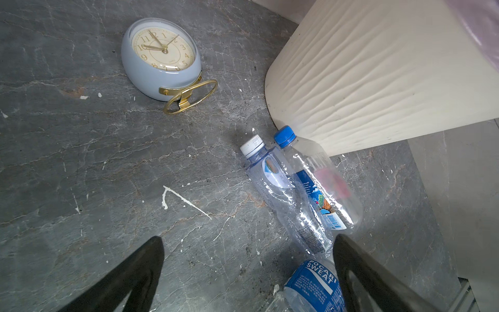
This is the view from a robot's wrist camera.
### If the picture were flipped upside down, would the alarm clock be above the blue-labelled bottle at <326, 186>?
no

### Which of the alarm clock or the blue-labelled bottle at <326, 186> would a wiper moving upward from the image's bottom border reach sooner?
the blue-labelled bottle

### If the alarm clock stays put and the blue-labelled bottle at <326, 186> is nudged so they separate, which way is the blue-labelled bottle at <326, 186> nudged, right or left, as the camera sees it?
right

### Would rotating the camera to the left push the alarm clock further from the centre of view?
no

